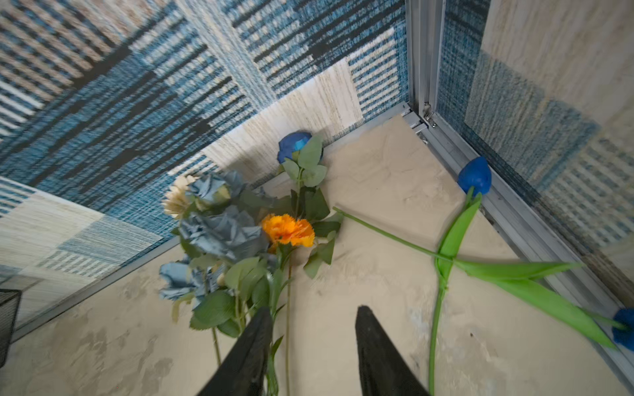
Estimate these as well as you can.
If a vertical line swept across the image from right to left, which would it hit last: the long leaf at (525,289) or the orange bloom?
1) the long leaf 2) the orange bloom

2

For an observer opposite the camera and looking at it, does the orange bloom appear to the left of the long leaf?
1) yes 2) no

2

